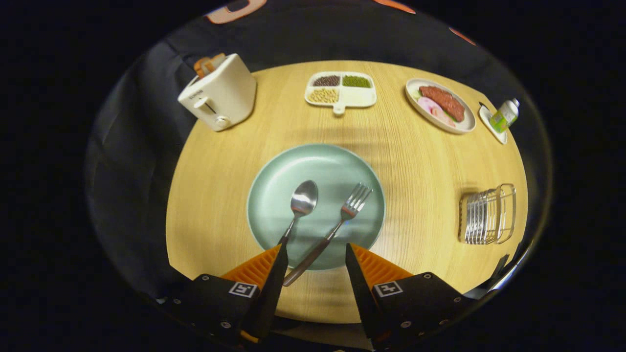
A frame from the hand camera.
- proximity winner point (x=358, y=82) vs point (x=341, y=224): point (x=341, y=224)
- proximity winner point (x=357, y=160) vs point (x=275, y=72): point (x=357, y=160)
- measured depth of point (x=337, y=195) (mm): 250
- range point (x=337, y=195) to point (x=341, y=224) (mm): 52
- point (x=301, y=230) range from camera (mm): 242
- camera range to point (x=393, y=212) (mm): 236
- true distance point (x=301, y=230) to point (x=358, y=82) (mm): 417
